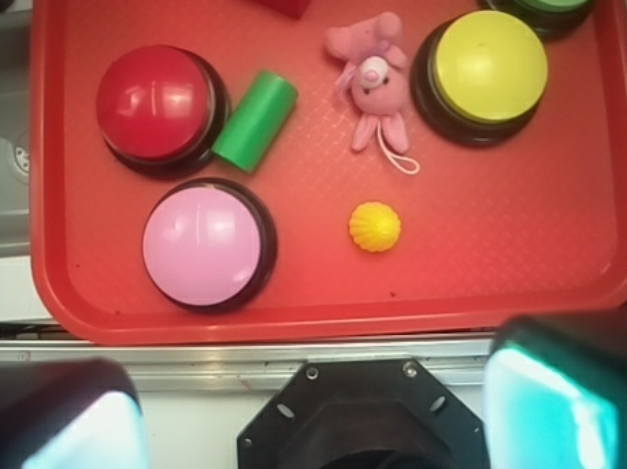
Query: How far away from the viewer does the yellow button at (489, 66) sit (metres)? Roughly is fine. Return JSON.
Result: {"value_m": 0.27}
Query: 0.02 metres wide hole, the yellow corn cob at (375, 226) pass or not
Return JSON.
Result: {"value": false}
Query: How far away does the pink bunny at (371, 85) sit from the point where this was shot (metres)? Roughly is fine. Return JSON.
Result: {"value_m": 0.28}
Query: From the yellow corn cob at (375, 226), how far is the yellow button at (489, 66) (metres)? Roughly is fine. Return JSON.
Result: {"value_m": 0.12}
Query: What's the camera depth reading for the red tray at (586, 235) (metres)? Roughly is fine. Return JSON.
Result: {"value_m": 0.30}
